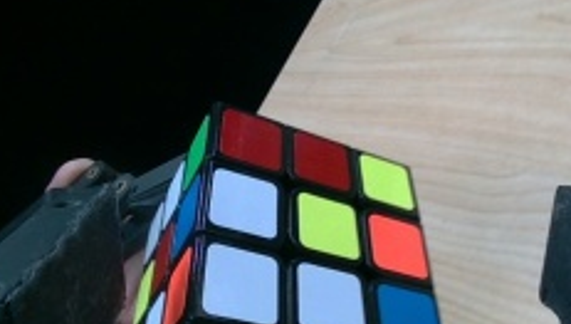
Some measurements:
Tell me how far into the scene point (364, 58) sits, measured from the camera.
0.418 meters.

Between point (376, 137) and point (364, 58), what's the distance?
0.094 meters.

At what distance from the camera does point (376, 137) appear?
0.350 meters.

Checking: how far is point (465, 208) from my camera right now?
0.261 meters.

Depth estimate for point (386, 241), please.
0.120 meters.

please estimate depth for point (495, 169)
0.260 meters.

How far away from the viewer does point (258, 72) sit?
1.036 meters.

Given 0.3 meters, is point (357, 204) nearer the camera than that?
Yes.

